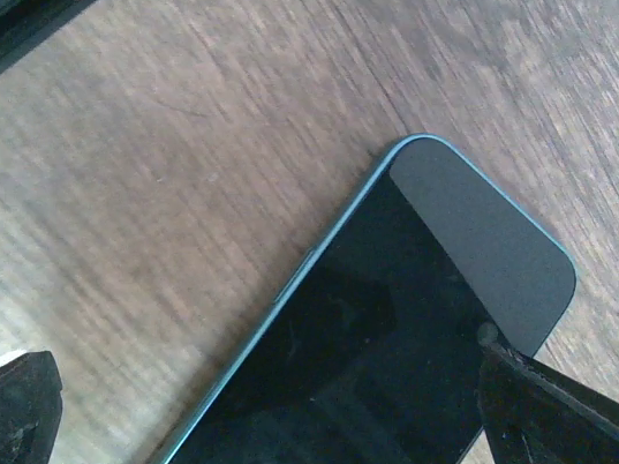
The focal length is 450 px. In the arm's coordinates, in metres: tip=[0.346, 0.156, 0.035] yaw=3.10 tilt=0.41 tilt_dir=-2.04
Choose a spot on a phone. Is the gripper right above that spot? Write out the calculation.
Phone: at (349, 388)
Going straight down, the gripper lands at: (256, 349)
Gap right in the image ~ 0.025 m
Gap up in the image ~ -0.012 m
Image right, in the arm's axes = (cos(yaw), sin(yaw)) = (cos(3.10), sin(3.10)) = (-0.999, 0.042)
Image up, in the arm's axes = (-sin(yaw), cos(yaw)) = (-0.042, -0.999)
Move = gap right * image right + gap up * image up = 0.025 * (-0.999, 0.042) + (-0.012) * (-0.042, -0.999) = (-0.024, 0.013) m
New position = tip + move = (0.346, 0.156) + (-0.024, 0.013) = (0.322, 0.169) m
Distance to move = sqrt((-0.024)**2 + 0.013**2) = 0.027 m
Lined up (within 0.02 m)? 0.027 >= 0.02, so no
